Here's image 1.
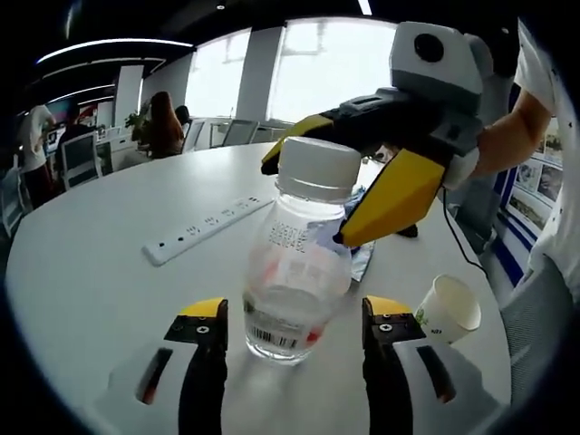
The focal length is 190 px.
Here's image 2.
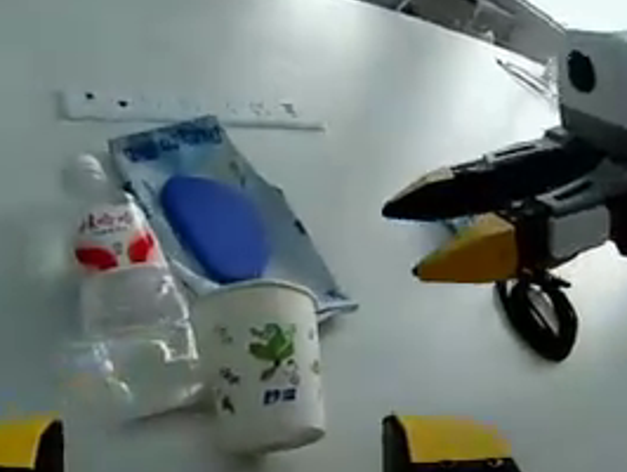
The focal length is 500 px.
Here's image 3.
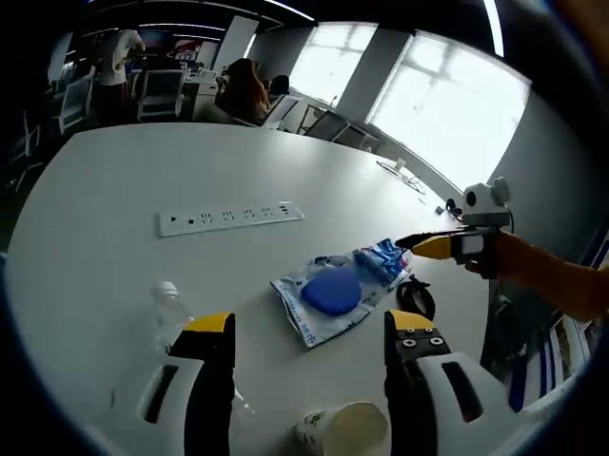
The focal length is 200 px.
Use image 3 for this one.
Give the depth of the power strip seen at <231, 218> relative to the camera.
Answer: That's 34.9 cm.
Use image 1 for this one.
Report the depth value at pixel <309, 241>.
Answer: Looks like 7.3 cm.
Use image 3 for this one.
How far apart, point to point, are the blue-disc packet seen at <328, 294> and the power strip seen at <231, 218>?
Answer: 21.7 cm or so.
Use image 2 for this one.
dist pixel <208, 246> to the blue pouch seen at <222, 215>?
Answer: Straight line: 3.7 cm.
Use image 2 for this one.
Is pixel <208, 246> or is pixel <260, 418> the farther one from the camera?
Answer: Probably pixel <208, 246>.
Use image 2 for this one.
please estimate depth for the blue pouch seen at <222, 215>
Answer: Maybe 37.3 cm.
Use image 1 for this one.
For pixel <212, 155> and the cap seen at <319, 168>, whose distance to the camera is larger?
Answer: Pixel <212, 155> is more distant.
